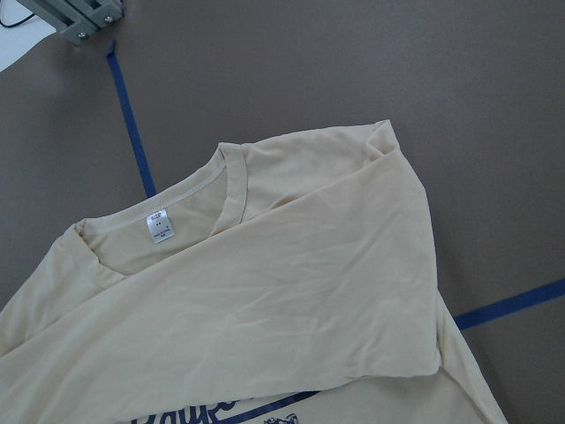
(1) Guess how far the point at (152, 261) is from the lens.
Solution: approximately 35.9 centimetres
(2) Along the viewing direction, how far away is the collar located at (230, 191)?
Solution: approximately 34.6 centimetres
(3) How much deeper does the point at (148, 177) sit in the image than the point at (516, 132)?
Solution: approximately 8.5 centimetres
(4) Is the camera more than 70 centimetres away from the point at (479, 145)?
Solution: nope
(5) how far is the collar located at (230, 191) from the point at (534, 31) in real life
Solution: approximately 26.0 centimetres
